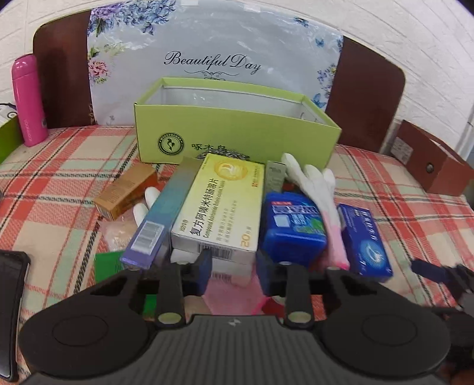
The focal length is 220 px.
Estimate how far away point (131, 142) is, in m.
0.313
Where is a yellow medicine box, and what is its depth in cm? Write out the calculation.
Pixel: (219, 207)
Edges: (187, 194), (260, 209)
Apparent size = sqrt((260 - 187)**2 + (209 - 194)**2) = 75 px
Physical size ~ 5.9 cm
Distance = focal length * physical size / apparent size = 220 * 5.9 / 75 = 17.3 cm
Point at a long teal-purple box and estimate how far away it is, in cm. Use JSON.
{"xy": [161, 213], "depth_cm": 15.5}
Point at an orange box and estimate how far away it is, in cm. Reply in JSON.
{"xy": [127, 192], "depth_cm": 20.8}
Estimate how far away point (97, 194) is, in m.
0.224
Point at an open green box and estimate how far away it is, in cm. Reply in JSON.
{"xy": [237, 130], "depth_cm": 25.2}
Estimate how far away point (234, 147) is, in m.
0.268
